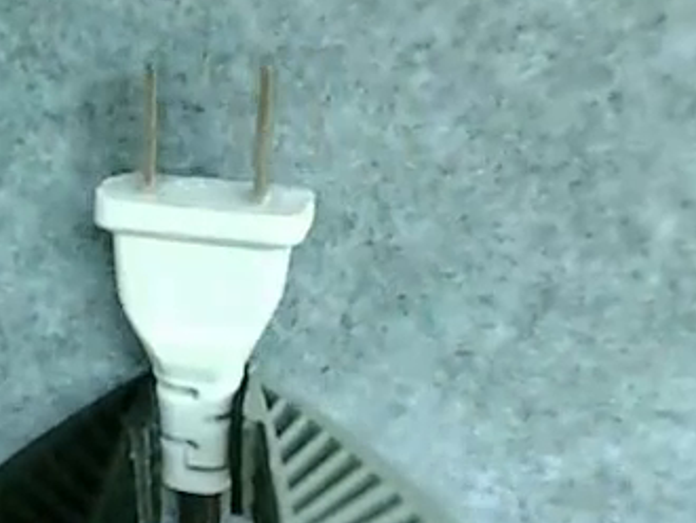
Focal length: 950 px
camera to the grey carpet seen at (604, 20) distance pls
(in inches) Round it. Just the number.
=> 4
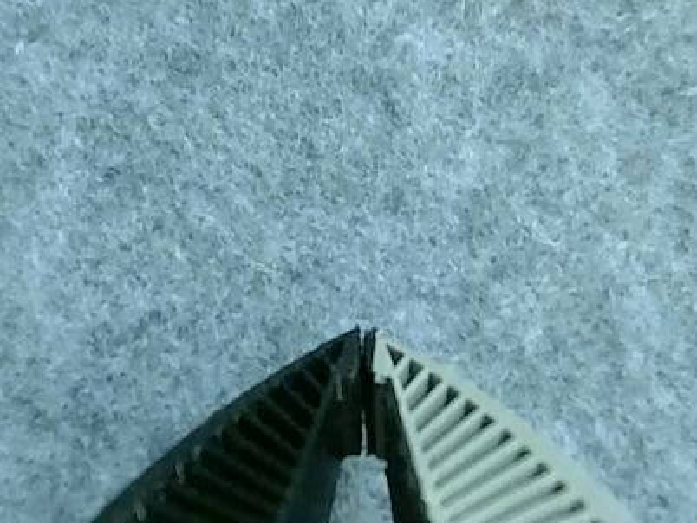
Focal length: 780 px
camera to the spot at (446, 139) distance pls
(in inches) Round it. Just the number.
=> 5
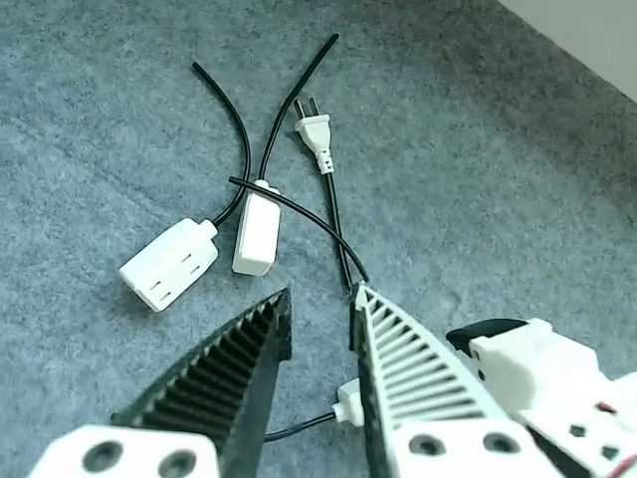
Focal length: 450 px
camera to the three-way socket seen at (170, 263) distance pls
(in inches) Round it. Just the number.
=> 10
